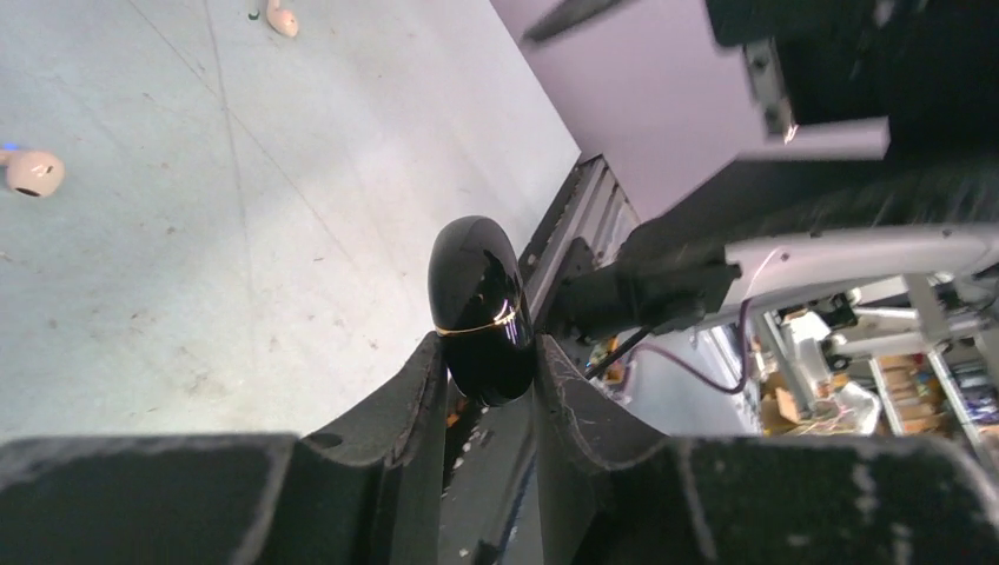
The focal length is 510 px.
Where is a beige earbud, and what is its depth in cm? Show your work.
Location: (35, 170)
Endpoints: (31, 195), (32, 150)
Size in pixels = √((32 − 31)² + (195 − 150)²) = 45 px
Physical size ≈ 1.6 cm
Distance from the camera = focal length × physical size ÷ size in pixels = 510 × 1.6 ÷ 45 = 18.1 cm
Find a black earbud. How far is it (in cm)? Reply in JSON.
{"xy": [480, 312], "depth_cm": 11.7}
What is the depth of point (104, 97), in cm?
22.5
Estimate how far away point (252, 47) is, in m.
0.300
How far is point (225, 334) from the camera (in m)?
0.232
